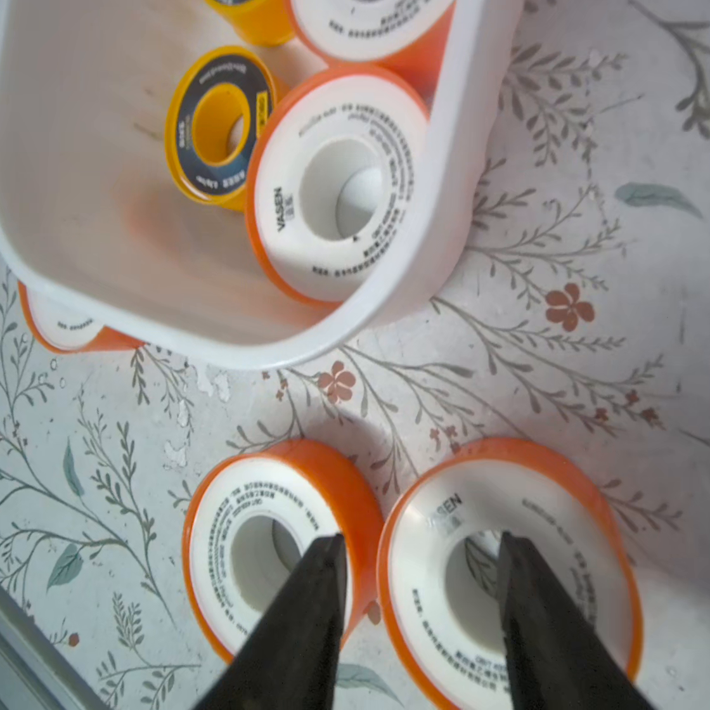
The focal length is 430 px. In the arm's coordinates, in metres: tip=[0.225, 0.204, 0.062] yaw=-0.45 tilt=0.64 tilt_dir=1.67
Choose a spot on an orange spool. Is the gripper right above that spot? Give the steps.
Orange spool: at (440, 522)
Where the gripper would land: (456, 521)
Offset right in the image ≈ -0.005 m
Offset up in the image ≈ 0.000 m
Image right, in the arm's axes = (cos(yaw), sin(yaw)) = (cos(-0.45), sin(-0.45)) = (0.900, -0.435)
Image up, in the arm's axes = (-sin(yaw), cos(yaw)) = (0.435, 0.900)
Move = offset right × image right + offset up × image up = -0.005 × (0.900, -0.435) + 0.000 × (0.435, 0.900) = (-0.005, 0.002) m
Goal = tip + move = (0.225, 0.204) + (-0.005, 0.002) = (0.220, 0.206) m
Length of the move = √((-0.005)² + 0.002²) = 0.005 m
Lined up (within 0.02 m)? 0.005 < 0.02, so yes
